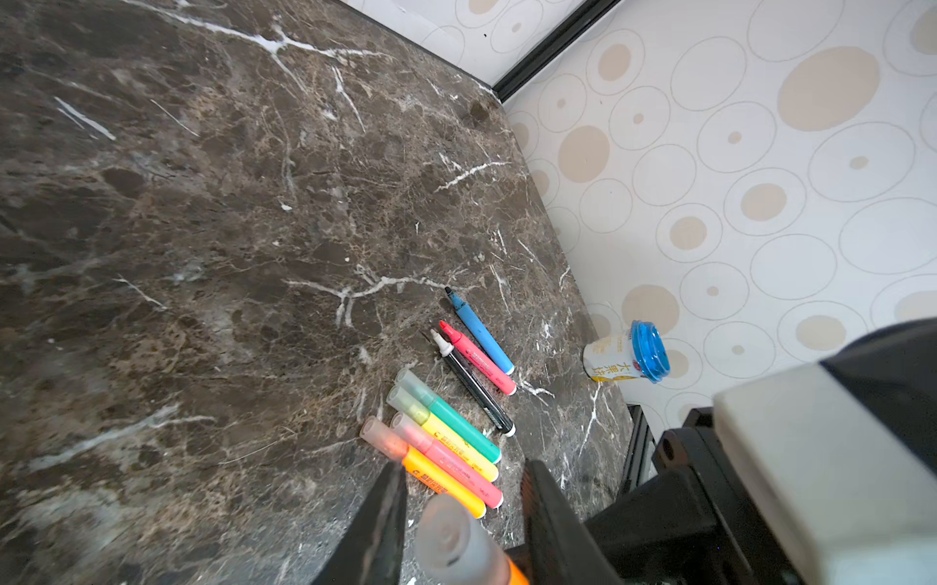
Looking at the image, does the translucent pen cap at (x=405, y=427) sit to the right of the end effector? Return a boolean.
False
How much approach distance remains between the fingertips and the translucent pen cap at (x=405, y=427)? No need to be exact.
0.12 m
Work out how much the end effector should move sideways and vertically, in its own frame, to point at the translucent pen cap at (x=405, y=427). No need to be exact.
0.05 m left / 0.11 m down
